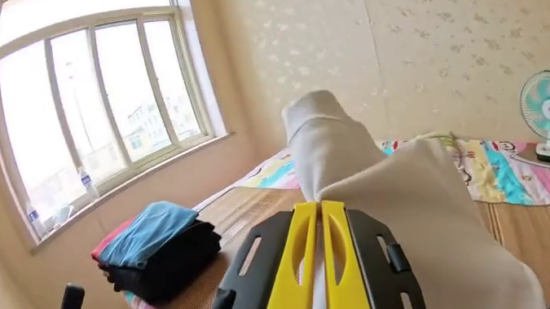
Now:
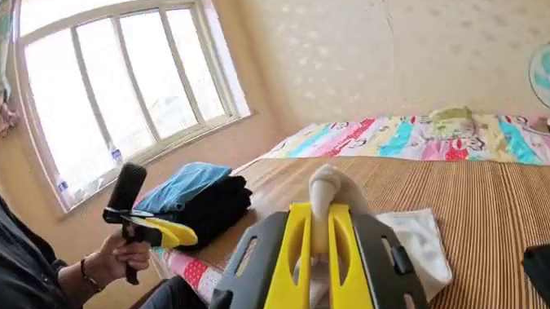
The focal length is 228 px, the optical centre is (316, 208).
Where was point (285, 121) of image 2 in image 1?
[263, 143]
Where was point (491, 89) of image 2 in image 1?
[479, 114]
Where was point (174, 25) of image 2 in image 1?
[151, 38]
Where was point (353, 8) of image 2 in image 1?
[337, 26]
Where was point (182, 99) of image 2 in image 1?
[156, 118]
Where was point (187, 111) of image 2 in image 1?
[161, 130]
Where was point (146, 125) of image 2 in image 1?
[117, 148]
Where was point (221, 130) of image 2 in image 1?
[195, 151]
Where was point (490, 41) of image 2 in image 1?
[479, 64]
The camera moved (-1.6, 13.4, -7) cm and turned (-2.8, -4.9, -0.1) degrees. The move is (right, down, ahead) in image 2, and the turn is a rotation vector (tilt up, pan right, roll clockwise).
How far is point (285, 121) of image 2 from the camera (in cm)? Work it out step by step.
Match in image 1: (263, 143)
Lens distortion: small
Corrected for the turn = (263, 143) rotated by (2.8, 4.9, 0.1) degrees = (283, 132)
Disparity in y = 132 - 121 = 11 px
Pixels from centre = 132 - 208 = -76 px
Depth = (focal length * move down - pixels from centre * move ahead) / disparity = (228 * 13.4 - (-76) * (-7)) / 11 = (3055.2 - 532) / 11 = 2523.2 / 11 = 229.4 cm
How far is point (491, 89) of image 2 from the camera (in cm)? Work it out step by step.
Match in image 1: (479, 114)
Lens distortion: too large to triangulate
Depth ~ 114.2 cm
